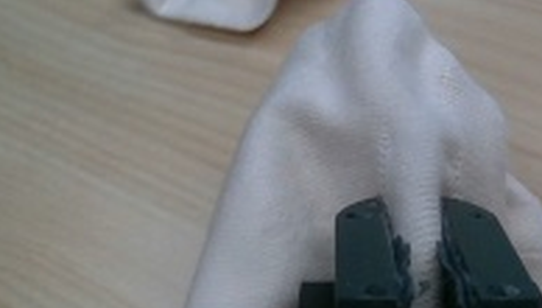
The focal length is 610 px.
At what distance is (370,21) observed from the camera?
11.6 cm

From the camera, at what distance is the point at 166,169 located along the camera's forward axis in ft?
0.625

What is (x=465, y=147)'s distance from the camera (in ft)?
0.342

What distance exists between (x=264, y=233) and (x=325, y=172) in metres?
0.016

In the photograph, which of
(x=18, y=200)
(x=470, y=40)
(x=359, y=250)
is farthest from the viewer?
(x=470, y=40)

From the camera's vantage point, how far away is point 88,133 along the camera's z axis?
20.5 cm

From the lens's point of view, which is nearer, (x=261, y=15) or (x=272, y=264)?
(x=272, y=264)

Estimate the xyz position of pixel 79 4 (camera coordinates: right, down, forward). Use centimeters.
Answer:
(-7.3, -5.7, 25.7)

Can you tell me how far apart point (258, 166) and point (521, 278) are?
0.049 metres

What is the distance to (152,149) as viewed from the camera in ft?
0.646

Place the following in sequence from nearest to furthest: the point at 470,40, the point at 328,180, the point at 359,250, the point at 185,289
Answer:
the point at 359,250 → the point at 328,180 → the point at 185,289 → the point at 470,40

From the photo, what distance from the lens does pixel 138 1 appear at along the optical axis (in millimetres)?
255

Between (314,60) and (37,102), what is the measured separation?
0.129 meters

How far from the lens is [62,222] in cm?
18.0

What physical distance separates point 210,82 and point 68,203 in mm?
63

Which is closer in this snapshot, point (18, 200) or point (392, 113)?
point (392, 113)

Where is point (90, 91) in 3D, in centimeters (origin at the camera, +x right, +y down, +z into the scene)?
(-5.9, -2.0, 21.9)

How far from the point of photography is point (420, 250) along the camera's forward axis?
3.47 inches

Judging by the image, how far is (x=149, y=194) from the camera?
7.25 inches

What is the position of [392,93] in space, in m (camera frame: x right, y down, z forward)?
(0.021, -0.010, 0.103)

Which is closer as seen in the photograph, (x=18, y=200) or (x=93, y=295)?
(x=93, y=295)

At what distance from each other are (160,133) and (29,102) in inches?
1.93
